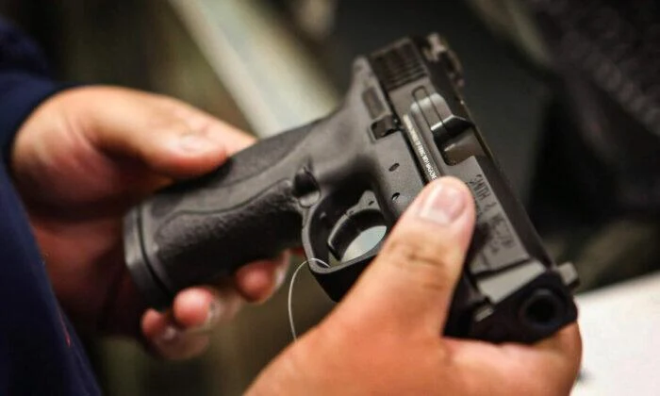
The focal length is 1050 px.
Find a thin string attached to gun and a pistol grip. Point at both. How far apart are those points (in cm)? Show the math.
Thin string attached to gun: at (291, 292), depth ≈ 46.5 cm
Pistol grip: at (219, 220), depth ≈ 42.8 cm
Gap across the image ≈ 4.3 cm
Depth gap = 46.5 - 42.8 = 3.7 cm
Straight-line distance = √(gap across the image² + depth gap²) = √(4.3² + 3.7²) = 5.7 cm
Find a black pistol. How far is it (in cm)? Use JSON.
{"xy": [358, 196], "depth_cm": 41.5}
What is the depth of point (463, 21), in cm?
65.0
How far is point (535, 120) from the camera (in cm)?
60.8
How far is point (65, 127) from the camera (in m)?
0.487
